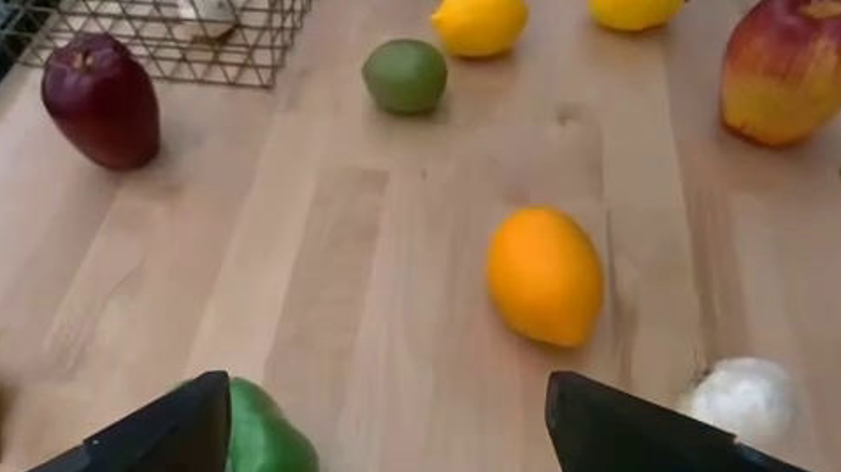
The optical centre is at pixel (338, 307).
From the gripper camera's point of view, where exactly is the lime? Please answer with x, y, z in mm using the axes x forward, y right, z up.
388, 45, 159

